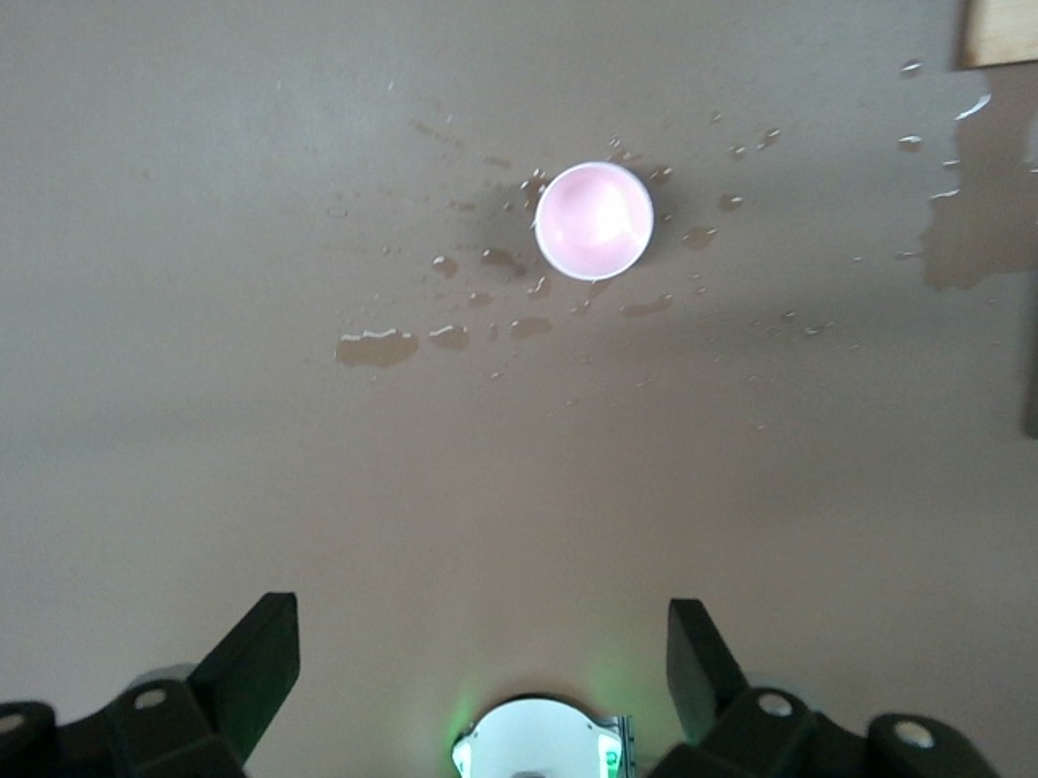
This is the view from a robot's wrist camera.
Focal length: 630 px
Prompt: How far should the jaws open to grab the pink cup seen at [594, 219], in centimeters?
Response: 8 cm.

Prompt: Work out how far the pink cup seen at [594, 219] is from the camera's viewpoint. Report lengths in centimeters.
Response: 44 cm.

